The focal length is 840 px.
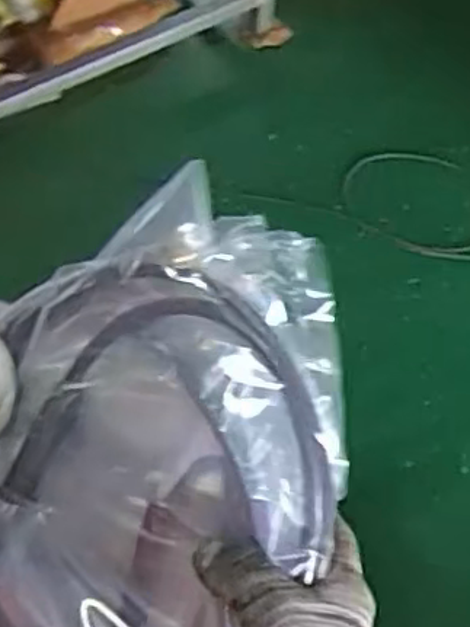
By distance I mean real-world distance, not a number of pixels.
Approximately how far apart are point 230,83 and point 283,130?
0.599ft

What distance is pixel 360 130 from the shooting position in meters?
1.738

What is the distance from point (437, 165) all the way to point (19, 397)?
4.790ft

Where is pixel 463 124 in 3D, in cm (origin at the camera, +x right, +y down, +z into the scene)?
(52.6, -43.2, 185.4)

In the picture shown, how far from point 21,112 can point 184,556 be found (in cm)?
142.1

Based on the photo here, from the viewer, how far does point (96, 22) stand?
70.73 inches

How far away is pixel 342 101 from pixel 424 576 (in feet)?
3.112

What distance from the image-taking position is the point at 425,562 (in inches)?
55.89

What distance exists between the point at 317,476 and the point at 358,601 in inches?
2.29

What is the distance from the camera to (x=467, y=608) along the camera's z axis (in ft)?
4.616

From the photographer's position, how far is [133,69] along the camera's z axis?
5.790 ft

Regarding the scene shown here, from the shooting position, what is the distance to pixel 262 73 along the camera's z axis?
5.945 feet

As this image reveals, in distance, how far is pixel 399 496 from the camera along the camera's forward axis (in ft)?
4.634

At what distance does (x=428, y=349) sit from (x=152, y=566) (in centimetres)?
115.6

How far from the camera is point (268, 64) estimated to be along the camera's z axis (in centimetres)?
183.9

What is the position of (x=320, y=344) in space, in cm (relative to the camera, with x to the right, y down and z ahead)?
(4.7, 1.5, 46.1)

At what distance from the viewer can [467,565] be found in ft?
4.612

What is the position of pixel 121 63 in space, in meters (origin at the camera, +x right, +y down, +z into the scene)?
(-0.247, -0.541, 1.772)
